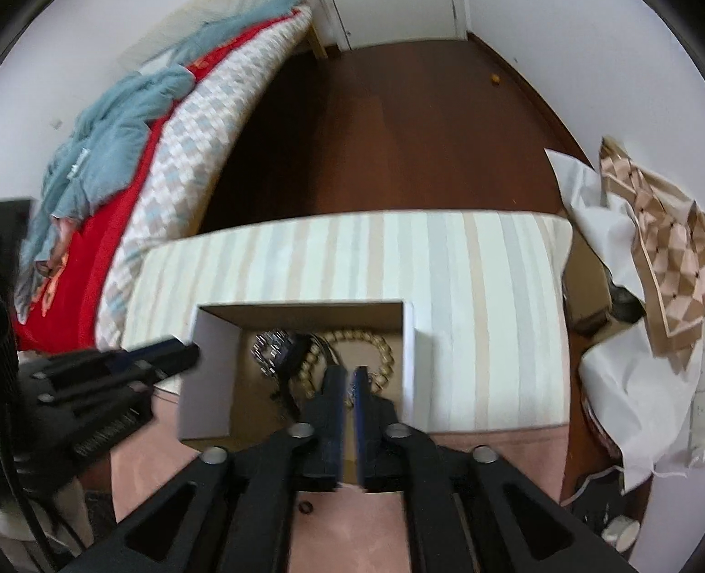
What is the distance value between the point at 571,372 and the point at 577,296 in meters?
0.198

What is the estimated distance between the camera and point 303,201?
0.956 m

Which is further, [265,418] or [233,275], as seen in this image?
[233,275]

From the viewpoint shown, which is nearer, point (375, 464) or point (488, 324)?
point (375, 464)

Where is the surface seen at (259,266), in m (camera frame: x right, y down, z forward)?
(-0.105, -0.023, 0.306)

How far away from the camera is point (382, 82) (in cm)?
119.8

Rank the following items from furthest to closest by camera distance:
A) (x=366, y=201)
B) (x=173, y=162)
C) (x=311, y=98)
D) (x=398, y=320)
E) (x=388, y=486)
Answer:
1. (x=311, y=98)
2. (x=366, y=201)
3. (x=173, y=162)
4. (x=398, y=320)
5. (x=388, y=486)

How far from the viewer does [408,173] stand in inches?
35.50

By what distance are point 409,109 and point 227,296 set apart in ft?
3.802

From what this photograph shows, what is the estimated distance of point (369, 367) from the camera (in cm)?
23.4

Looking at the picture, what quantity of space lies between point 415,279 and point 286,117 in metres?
1.367

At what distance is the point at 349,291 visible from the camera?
0.268m

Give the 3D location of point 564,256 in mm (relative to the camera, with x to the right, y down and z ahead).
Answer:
(260, -41, 272)

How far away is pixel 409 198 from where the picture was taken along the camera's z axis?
0.860m

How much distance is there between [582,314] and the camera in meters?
0.475

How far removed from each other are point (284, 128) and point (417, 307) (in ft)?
4.243

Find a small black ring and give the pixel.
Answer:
(305,508)

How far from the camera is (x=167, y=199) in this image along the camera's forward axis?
1.392ft
